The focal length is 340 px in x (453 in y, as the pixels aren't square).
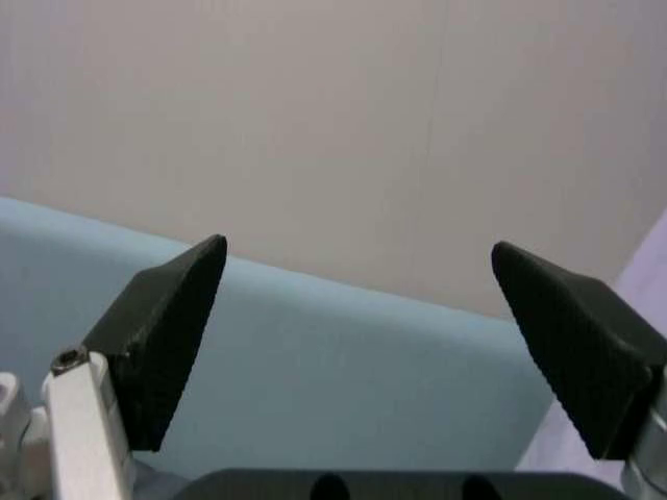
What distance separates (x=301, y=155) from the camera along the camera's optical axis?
0.778 m

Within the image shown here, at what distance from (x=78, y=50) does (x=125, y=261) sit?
1.410 ft

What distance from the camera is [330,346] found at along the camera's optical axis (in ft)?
2.251

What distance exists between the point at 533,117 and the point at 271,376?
68.6cm

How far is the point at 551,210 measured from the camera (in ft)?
2.369

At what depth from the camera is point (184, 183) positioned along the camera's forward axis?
81.4cm

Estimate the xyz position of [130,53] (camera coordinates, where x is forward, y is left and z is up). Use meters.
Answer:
(0.796, 0.479, 0.356)

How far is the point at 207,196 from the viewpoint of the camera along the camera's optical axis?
31.93 inches

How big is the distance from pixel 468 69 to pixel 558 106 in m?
0.189

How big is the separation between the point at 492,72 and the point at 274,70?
1.575 feet

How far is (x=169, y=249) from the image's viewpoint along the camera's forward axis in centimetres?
74.0

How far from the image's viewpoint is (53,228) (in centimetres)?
74.8

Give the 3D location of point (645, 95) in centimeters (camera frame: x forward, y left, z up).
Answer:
(66.9, -63.2, 23.6)

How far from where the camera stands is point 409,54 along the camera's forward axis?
74.0 cm

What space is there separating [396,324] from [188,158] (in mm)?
566

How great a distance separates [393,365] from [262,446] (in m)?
0.314

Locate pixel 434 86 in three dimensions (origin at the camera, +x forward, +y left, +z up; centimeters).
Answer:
(73.9, -22.8, 27.3)

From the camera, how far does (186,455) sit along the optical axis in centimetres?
74.6
